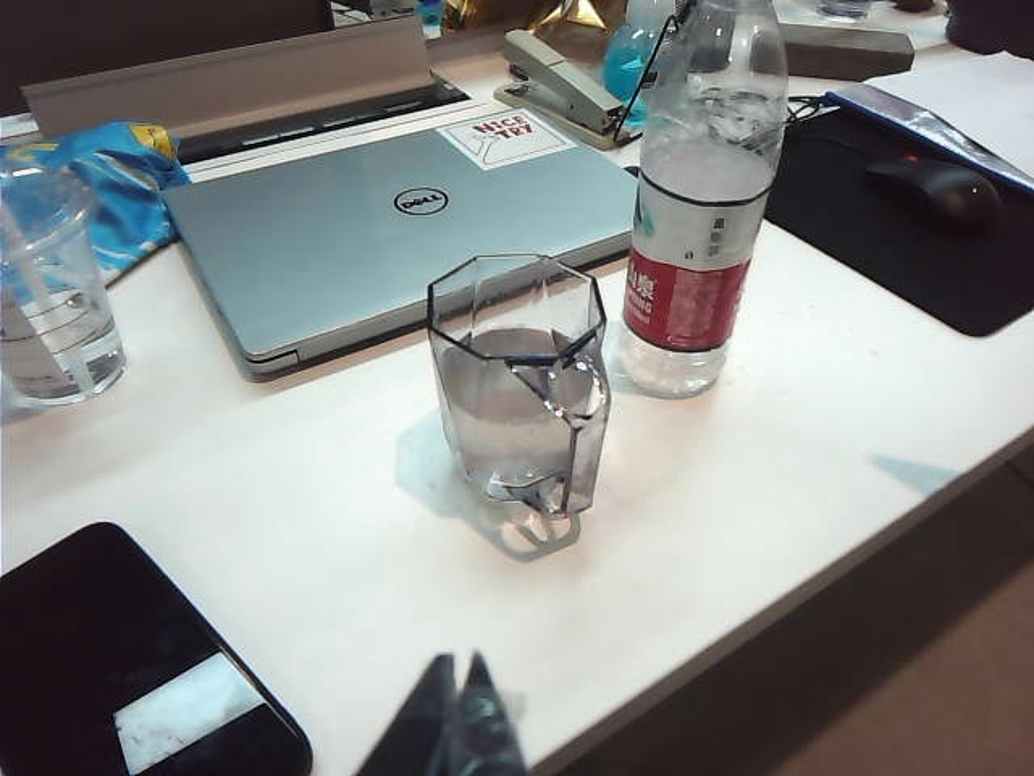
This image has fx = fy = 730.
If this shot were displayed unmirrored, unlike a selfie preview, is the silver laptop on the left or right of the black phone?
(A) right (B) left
A
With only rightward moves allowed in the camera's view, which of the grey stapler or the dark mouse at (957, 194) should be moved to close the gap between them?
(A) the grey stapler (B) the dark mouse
A
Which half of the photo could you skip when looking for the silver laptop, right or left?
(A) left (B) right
B
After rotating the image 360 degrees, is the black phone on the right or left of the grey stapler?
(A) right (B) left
B
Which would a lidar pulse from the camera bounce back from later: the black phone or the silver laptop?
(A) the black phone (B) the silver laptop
B
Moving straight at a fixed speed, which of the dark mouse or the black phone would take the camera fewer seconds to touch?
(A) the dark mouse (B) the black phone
B
